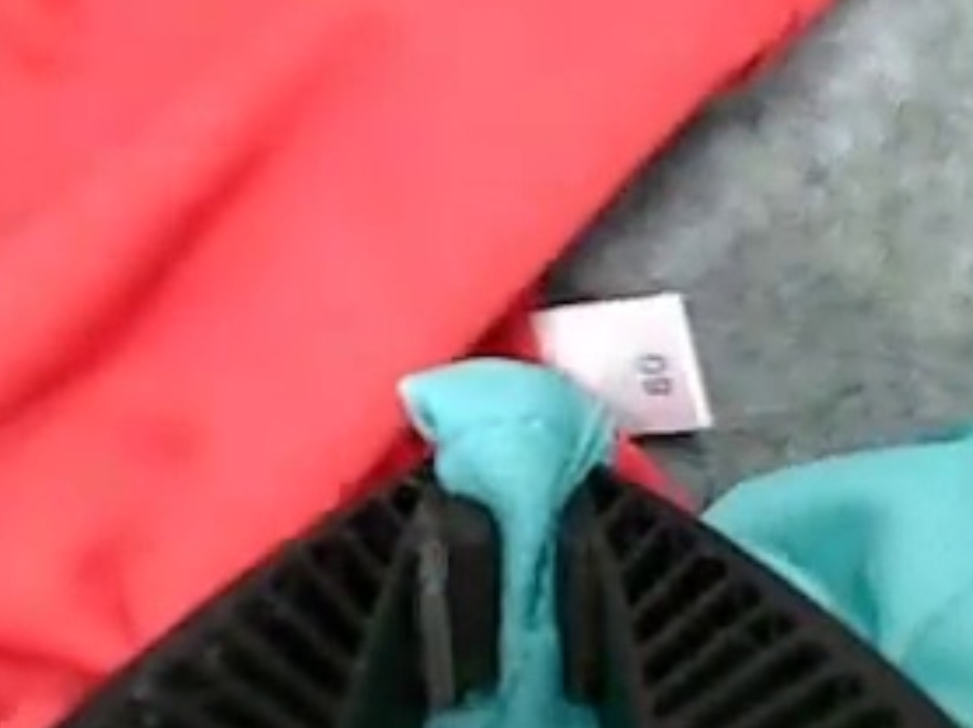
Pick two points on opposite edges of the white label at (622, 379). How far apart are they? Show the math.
Physical size ≈ 1.5 cm
Opposite edges: (611, 297), (631, 436)
Size in the image = √((631 - 611)² + (436 - 297)²) = 140 px
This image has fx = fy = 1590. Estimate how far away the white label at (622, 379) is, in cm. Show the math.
Depth = focal length · physical size / size in the image = 1590 · 1.5 / 140 = 17.0 cm
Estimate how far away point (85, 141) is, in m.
0.149
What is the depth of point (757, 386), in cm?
16.7
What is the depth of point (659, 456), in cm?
16.9
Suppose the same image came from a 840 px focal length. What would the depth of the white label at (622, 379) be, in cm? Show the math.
Depth = focal length · physical size / size in the image = 840 · 1.5 / 140 = 9.0 cm
